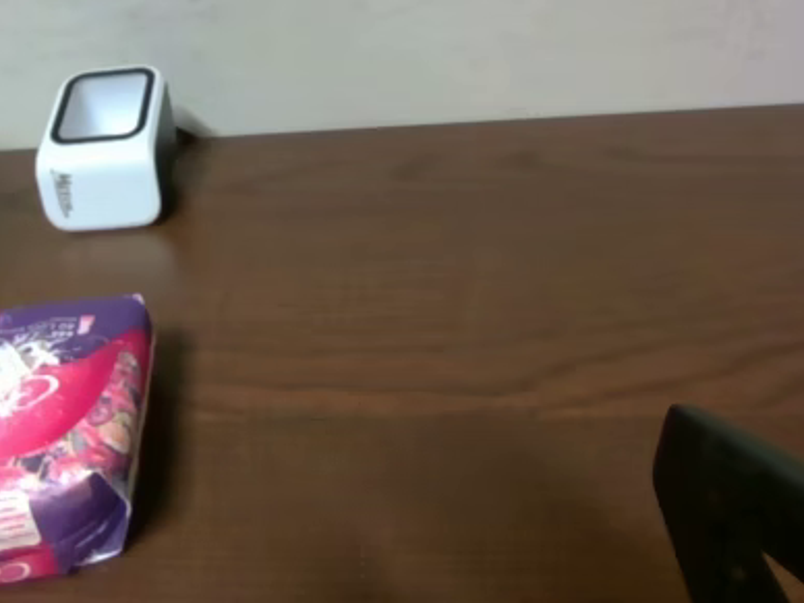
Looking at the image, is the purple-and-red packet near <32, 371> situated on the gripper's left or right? left
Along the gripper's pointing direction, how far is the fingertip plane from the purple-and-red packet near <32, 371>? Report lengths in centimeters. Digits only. 15.4
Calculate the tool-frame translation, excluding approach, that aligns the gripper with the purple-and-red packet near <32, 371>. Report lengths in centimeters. 11.3 to the left / 9.6 down
